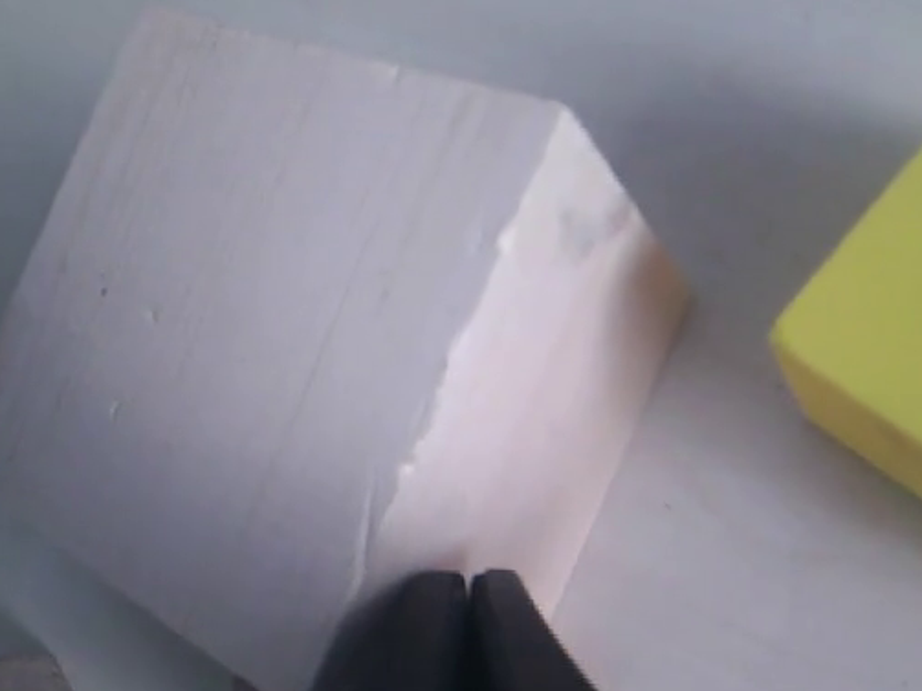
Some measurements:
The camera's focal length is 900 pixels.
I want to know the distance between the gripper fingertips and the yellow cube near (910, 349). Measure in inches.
2.6
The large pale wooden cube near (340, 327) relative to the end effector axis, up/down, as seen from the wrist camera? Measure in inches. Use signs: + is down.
-1.6
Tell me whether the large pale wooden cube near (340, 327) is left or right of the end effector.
left
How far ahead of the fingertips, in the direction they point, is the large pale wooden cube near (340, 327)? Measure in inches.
0.4
